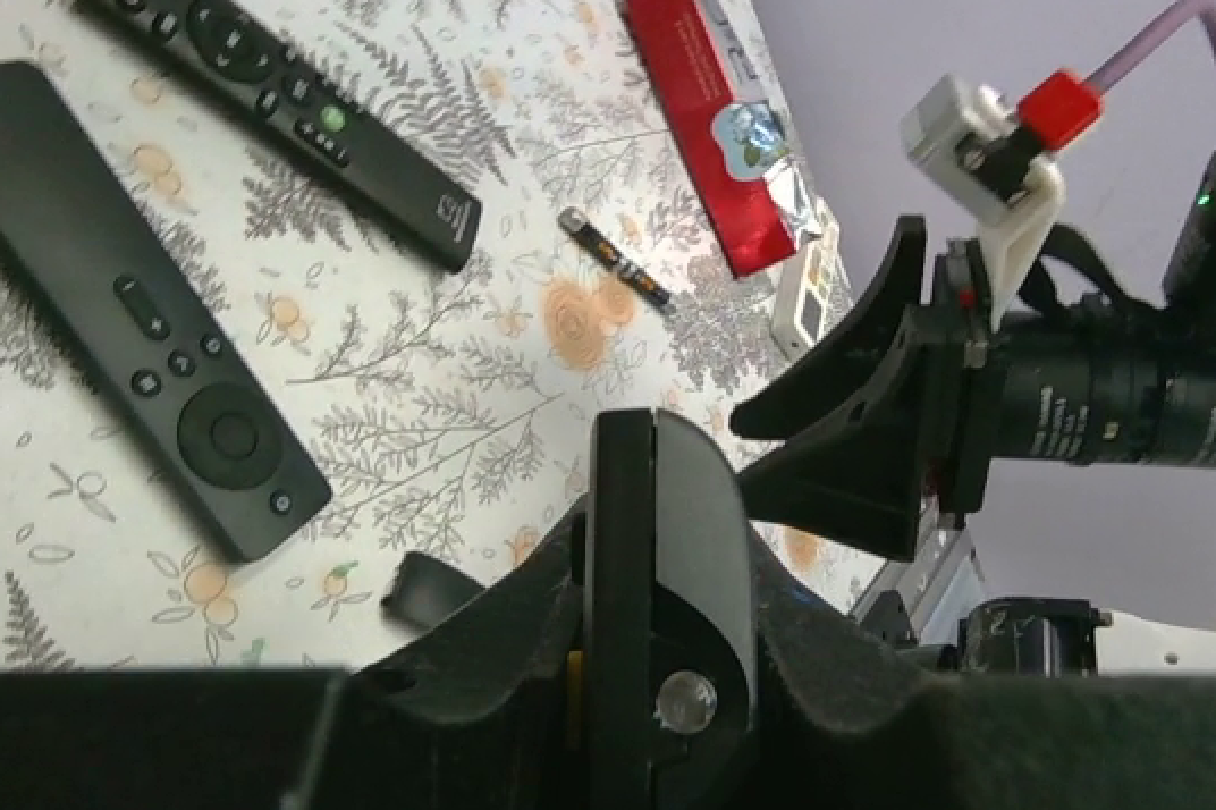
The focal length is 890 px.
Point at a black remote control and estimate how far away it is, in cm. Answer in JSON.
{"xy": [60, 221], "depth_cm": 23.8}
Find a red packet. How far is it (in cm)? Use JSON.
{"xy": [729, 137], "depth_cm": 54.8}
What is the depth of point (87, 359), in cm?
23.9
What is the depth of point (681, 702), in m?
0.066
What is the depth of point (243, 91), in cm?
29.4
